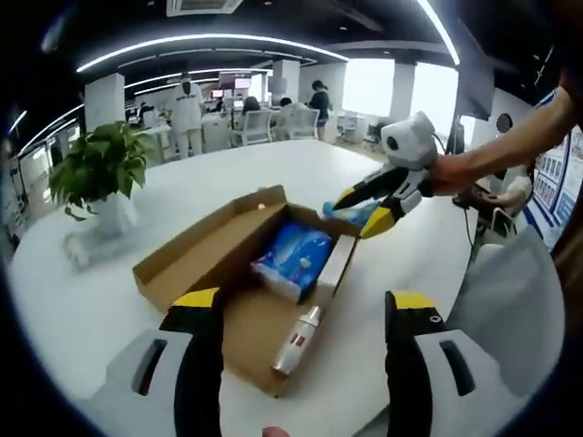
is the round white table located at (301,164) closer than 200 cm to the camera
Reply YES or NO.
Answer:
YES
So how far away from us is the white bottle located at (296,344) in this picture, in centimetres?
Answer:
about 20.2 cm
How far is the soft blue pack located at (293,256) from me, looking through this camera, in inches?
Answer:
about 12.0 in
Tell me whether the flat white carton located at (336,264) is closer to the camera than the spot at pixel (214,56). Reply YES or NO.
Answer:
YES
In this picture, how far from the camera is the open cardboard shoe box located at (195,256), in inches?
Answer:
about 11.5 in
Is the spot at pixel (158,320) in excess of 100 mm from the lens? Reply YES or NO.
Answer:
YES
